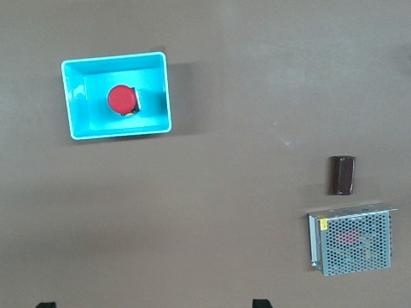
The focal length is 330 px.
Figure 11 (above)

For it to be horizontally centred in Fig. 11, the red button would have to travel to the right.
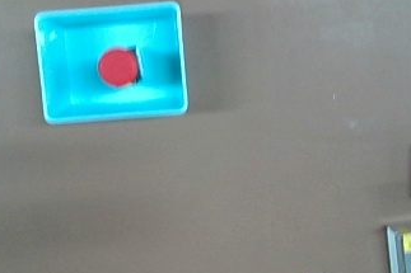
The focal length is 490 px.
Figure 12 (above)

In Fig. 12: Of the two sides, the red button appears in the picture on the left.
